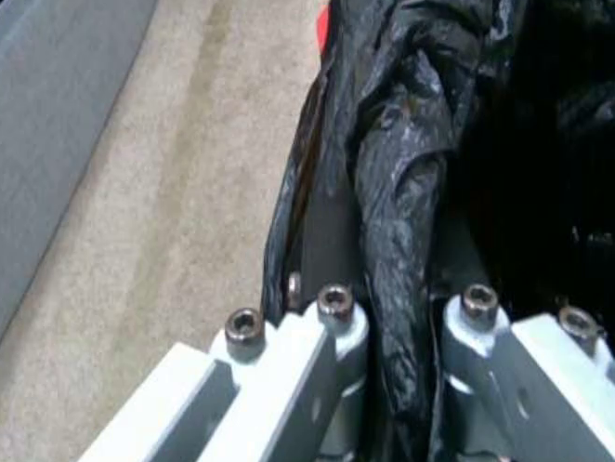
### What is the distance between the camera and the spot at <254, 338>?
Approx. 3.7 in.

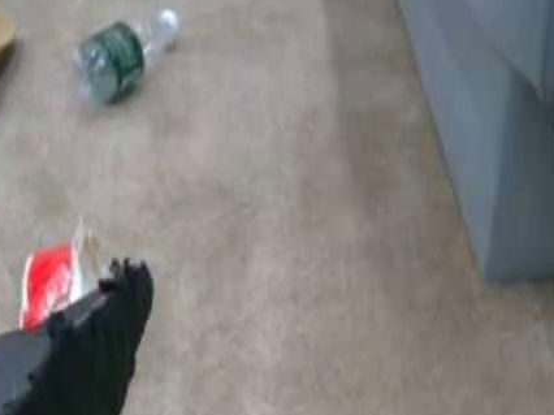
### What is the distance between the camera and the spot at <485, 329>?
Approx. 22.2 in.

